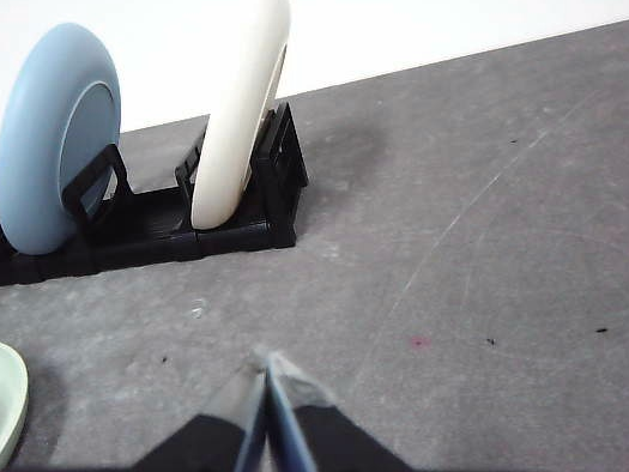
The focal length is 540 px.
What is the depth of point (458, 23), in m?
0.684
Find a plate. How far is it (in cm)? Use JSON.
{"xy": [62, 109], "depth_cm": 39.7}
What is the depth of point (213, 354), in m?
0.340
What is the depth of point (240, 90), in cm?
34.4
